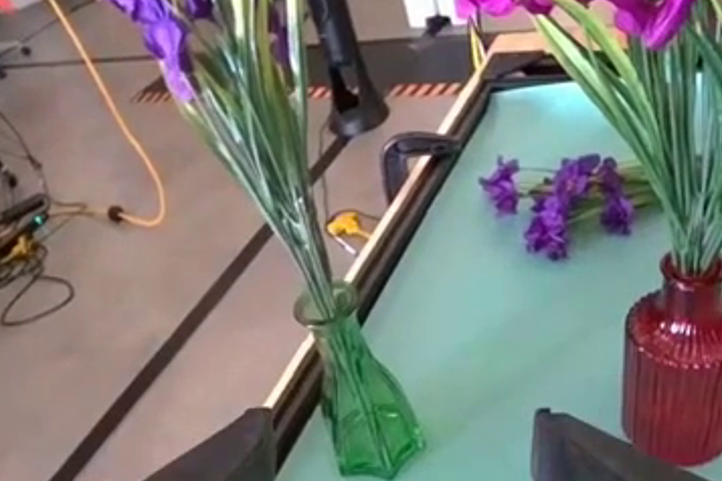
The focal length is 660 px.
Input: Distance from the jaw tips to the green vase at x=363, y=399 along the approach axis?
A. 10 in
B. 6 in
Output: A. 10 in
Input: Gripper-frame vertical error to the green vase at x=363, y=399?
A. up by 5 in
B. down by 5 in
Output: B. down by 5 in
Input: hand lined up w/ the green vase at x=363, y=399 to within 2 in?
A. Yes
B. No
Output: B. No
